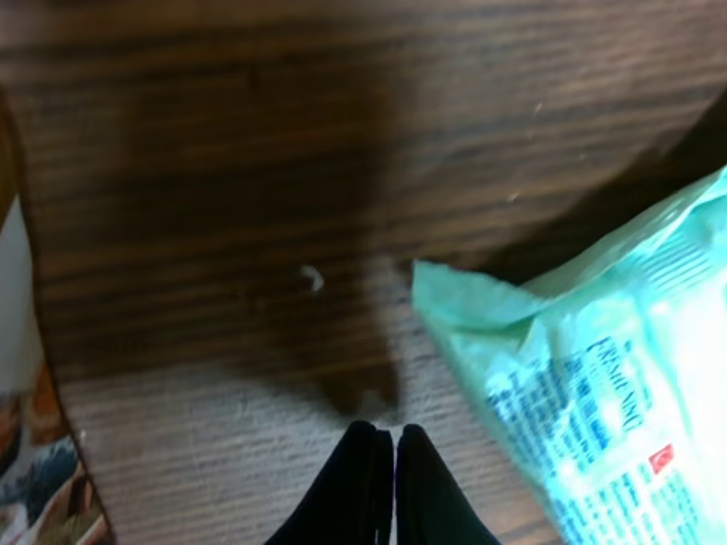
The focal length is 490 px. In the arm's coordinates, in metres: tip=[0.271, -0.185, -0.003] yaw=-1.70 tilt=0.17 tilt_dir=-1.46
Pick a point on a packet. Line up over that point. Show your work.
Packet: pixel (661, 370)
Going straight down, the gripper lands at: (377, 422)
Error right in the image ≈ 0.041 m
Error up in the image ≈ 0.026 m
Image right, in the arm's axes = (cos(yaw), sin(yaw)) = (cos(-1.70), sin(-1.70)) = (-0.129, -0.992)
Image up, in the arm's axes = (-sin(yaw), cos(yaw)) = (0.992, -0.129)
Move = error right · image right + error up · image up = 0.041 · (-0.129, -0.992) + 0.026 · (0.992, -0.129) = (0.021, -0.044) m
Target = tip + move = (0.271, -0.185) + (0.021, -0.044) = (0.292, -0.229) m
Length of the move = √(0.021² + (-0.044)²) = 0.049 m
Already lined up (within 0.02 m)? 0.049 ≥ 0.02, so no
